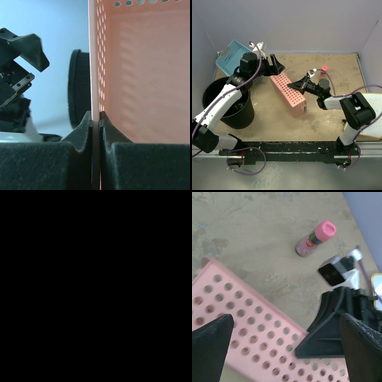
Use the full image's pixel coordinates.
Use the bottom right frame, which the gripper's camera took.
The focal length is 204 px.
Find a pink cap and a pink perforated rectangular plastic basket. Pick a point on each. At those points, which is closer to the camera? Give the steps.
Pink cap: at (325, 230), depth ≈ 47.0 cm
Pink perforated rectangular plastic basket: at (268, 339), depth ≈ 23.4 cm
Compare the depths: 23.4 < 47.0
Answer: pink perforated rectangular plastic basket
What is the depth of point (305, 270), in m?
0.562
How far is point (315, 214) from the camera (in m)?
0.657
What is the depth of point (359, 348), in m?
0.102
